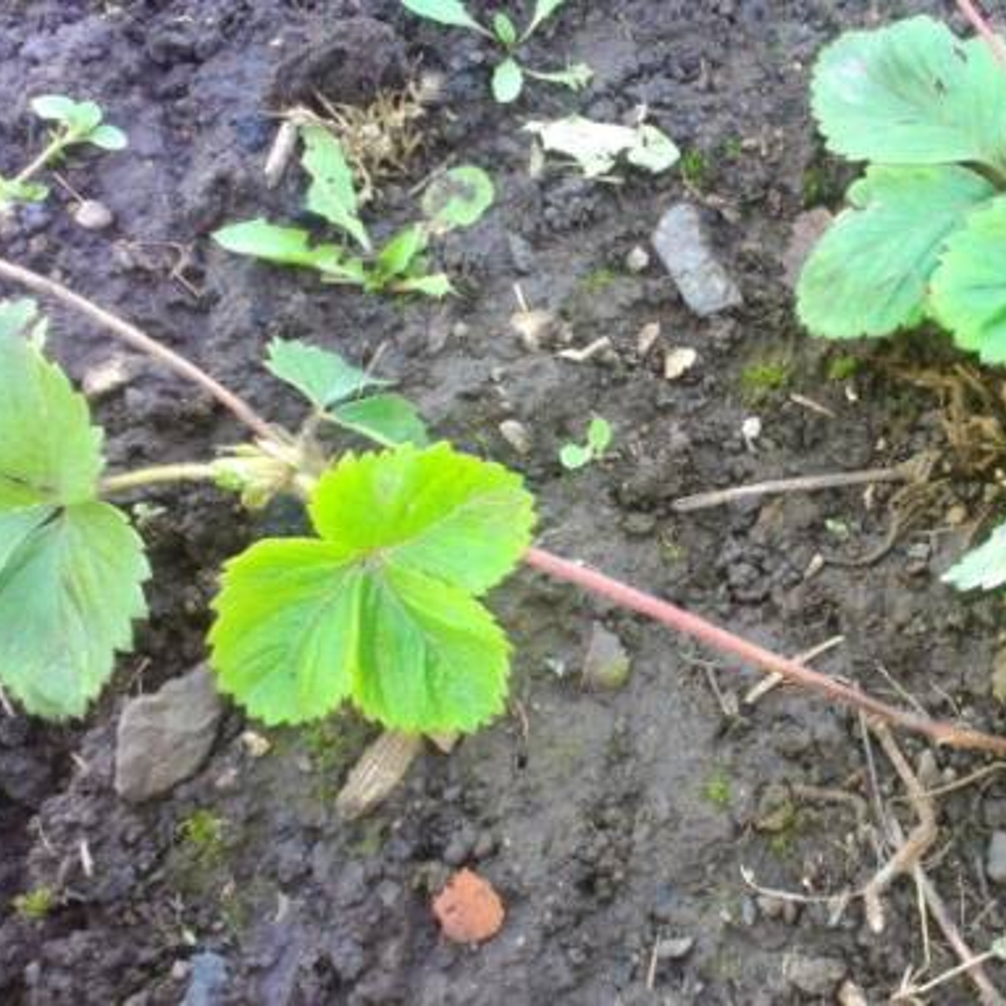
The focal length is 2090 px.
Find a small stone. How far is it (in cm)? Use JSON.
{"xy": [166, 736], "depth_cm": 50.7}
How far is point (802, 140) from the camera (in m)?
0.597
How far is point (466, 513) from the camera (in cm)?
48.6
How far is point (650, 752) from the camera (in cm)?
51.5
